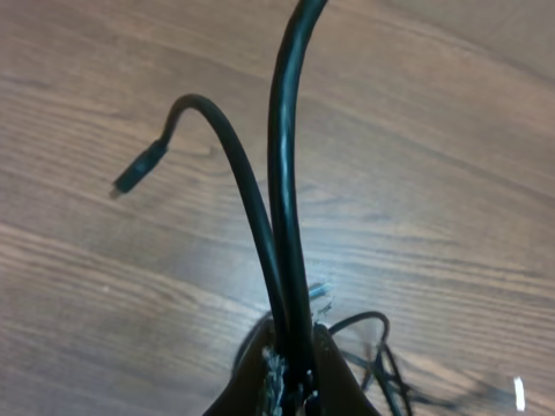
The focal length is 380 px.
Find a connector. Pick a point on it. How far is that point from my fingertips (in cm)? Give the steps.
Where the fingertips would meet: at (299, 341), depth ~ 9.5 cm
Connector: at (141, 166), depth ~ 32.9 cm
Ahead = object depth - fingertip depth = 32.9 - 9.5 = 23.4 cm
Right of the fingertips ~ -14.1 cm
Down from the fingertips ~ -7.0 cm
Distance = sqrt(ahead**2 + right**2 + down**2) = sqrt(23.4**2 + (-14.1)**2 + (-7.0)**2) = 28.2 cm
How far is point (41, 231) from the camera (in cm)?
29.8
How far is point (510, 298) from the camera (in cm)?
38.6
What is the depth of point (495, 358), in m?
0.366
